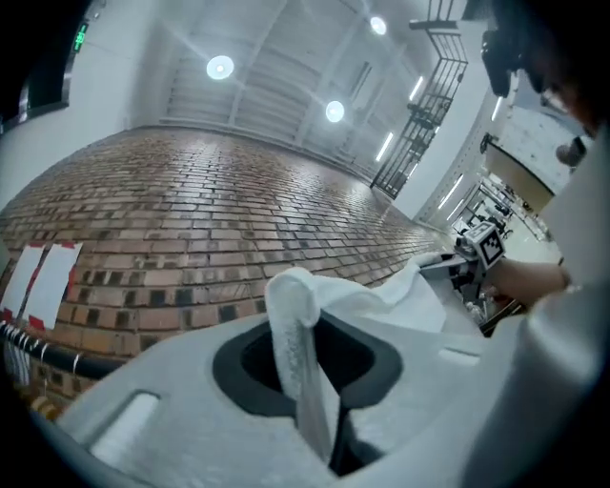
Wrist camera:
<question>Has pixel 217,282 got more than 0.75 metres of space between it and the camera? (yes/no)</question>
<answer>No.</answer>
<question>Has pixel 359,212 got more than 1 metre of space between it and the camera? (yes/no)</question>
<answer>Yes.</answer>
<question>Has pixel 414,156 got more than 5 metres of space between it and the camera? (yes/no)</question>
<answer>No.</answer>
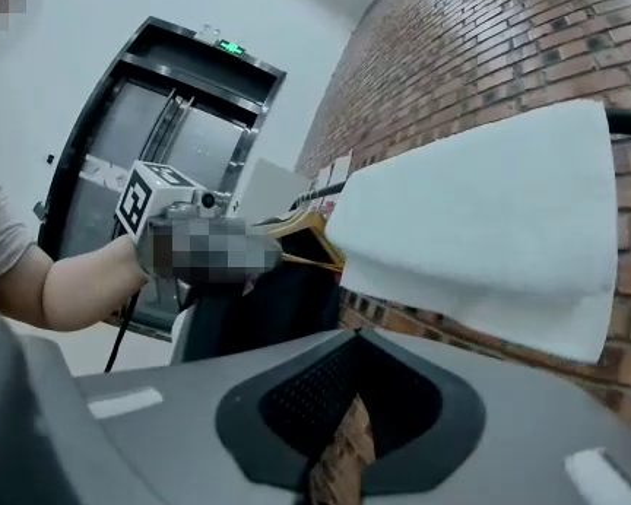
<question>Has pixel 342,64 got more than 5.2 metres of space between it and the camera? (yes/no)</question>
<answer>No.</answer>
<question>Has pixel 211,159 got more than 1.4 metres of space between it and the camera? (yes/no)</question>
<answer>Yes.</answer>
<question>Has pixel 471,73 got more than 0.2 metres of space between it and the camera? (yes/no)</question>
<answer>Yes.</answer>
